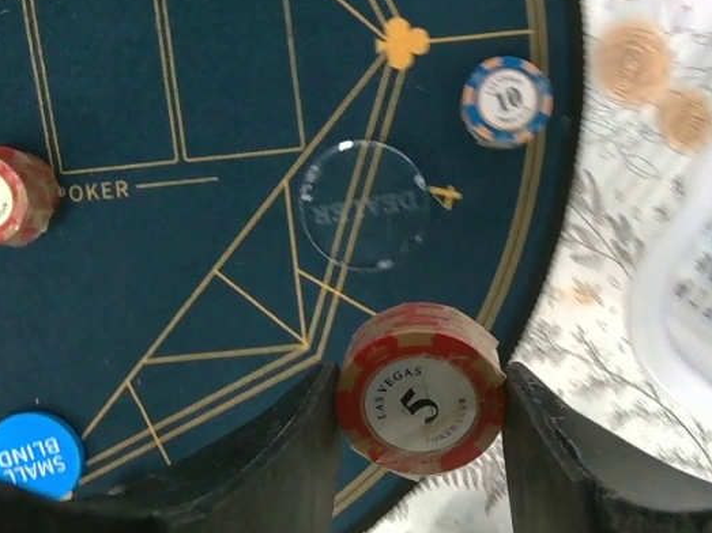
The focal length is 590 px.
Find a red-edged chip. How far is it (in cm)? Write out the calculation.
Pixel: (421, 397)
Endpoints: (421, 303), (421, 475)
Span in the image = 475 − 303 = 172 px
Real span ≈ 4.1 cm
Distance from the camera = focal length × real span / span in the image = 590 × 4.1 / 172 = 14.1 cm
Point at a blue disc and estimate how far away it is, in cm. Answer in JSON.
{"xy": [31, 450], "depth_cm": 30.1}
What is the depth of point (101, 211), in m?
0.293
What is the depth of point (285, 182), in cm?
29.3
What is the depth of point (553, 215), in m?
0.298
